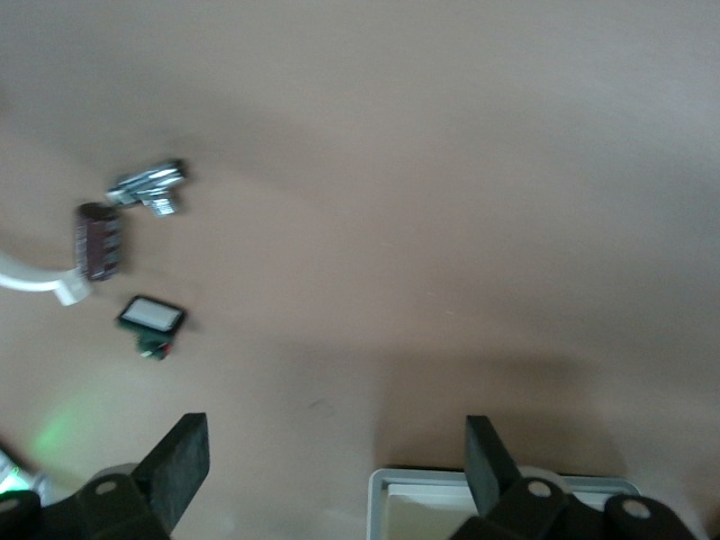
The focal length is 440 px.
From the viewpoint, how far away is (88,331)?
431mm

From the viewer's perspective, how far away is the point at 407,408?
440mm

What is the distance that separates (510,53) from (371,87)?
89 millimetres

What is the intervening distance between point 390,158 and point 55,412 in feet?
1.60

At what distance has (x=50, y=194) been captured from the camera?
355 millimetres

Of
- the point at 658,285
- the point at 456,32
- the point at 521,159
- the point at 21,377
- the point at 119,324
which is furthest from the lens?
the point at 21,377

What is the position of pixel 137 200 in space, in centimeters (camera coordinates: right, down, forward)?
(-17.4, -5.7, 33.4)

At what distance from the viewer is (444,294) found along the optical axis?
0.37 meters

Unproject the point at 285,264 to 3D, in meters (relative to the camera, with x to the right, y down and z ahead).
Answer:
(-0.066, -0.008, 0.367)

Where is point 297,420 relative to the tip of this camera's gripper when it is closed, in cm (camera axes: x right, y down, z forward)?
(-6.0, 9.3, 30.2)

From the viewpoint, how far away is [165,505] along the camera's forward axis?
0.402ft

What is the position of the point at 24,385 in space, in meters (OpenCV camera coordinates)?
(-0.380, 0.124, 0.484)

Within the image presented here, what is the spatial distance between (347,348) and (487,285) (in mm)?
140

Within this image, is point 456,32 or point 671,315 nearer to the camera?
point 456,32

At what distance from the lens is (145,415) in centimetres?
48.9

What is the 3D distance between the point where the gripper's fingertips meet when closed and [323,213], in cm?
20.7

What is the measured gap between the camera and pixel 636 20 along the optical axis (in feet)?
0.84

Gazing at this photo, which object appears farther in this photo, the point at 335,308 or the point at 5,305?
the point at 5,305

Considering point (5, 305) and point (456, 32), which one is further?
point (5, 305)

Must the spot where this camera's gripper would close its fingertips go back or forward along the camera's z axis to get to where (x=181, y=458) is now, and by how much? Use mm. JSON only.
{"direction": "back", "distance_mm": 35}

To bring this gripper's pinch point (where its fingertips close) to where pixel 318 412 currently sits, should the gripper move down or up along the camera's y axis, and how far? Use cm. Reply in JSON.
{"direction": "down", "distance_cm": 8.2}

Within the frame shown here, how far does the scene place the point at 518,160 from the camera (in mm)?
304

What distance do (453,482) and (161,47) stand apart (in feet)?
1.56

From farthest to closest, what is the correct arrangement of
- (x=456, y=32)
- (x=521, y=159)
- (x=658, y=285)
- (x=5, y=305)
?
(x=5, y=305), (x=658, y=285), (x=521, y=159), (x=456, y=32)

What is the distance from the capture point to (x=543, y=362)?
15.45 inches

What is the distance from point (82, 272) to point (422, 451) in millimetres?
372

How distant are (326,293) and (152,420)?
11.02 inches
